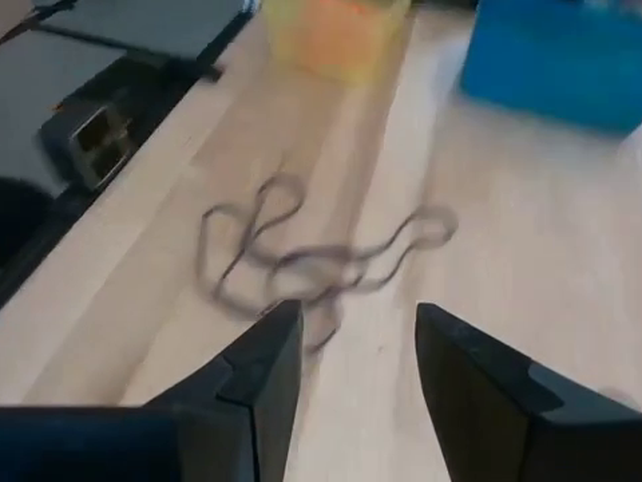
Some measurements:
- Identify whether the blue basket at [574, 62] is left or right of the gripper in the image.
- right
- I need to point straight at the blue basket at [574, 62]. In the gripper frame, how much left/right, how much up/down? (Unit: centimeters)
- right: 20.6 centimetres, then up: 7.2 centimetres
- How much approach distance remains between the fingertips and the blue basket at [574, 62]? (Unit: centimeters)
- 30.6 centimetres
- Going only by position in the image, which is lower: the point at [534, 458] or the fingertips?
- the point at [534, 458]
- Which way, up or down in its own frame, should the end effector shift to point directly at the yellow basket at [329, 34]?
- up
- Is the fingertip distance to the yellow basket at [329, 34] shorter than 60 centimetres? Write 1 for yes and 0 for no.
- 1
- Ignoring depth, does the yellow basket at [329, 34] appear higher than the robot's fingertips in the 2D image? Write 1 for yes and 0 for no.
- 1
